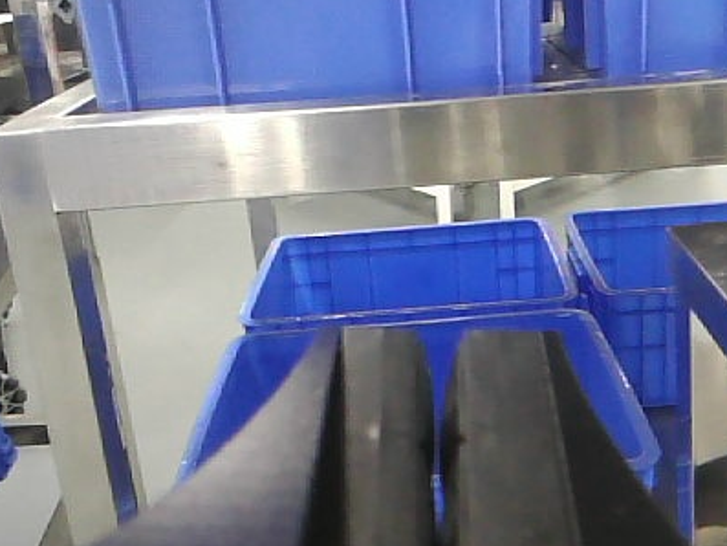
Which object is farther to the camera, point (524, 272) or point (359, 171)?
point (524, 272)

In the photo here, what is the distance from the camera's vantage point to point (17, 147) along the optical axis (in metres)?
0.586

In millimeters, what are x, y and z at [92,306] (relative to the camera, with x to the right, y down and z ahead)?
(-192, 23, 659)

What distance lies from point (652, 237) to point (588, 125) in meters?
1.013

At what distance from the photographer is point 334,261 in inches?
54.02

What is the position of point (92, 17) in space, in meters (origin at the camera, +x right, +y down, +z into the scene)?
(-0.187, -0.177, 0.623)

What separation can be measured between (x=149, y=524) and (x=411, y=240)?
1.323m

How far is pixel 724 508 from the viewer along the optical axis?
619mm

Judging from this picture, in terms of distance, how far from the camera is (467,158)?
59.9cm

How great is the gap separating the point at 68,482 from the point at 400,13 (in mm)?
414

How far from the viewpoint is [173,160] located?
594 mm

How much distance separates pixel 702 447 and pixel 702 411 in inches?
0.93

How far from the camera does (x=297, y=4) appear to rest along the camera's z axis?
616 mm

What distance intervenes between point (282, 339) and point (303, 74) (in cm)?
47.9

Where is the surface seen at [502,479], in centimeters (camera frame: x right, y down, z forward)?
(1.3, 2.0, 8.9)

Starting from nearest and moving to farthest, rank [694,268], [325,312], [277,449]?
[277,449] → [694,268] → [325,312]

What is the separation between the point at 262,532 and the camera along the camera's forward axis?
0.245 ft

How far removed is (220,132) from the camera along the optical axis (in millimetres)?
587

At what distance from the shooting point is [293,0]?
615 millimetres

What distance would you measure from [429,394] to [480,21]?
541mm

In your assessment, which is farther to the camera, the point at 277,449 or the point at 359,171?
the point at 359,171

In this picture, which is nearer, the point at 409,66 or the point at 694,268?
the point at 694,268

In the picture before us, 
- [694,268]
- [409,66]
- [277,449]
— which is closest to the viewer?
[277,449]
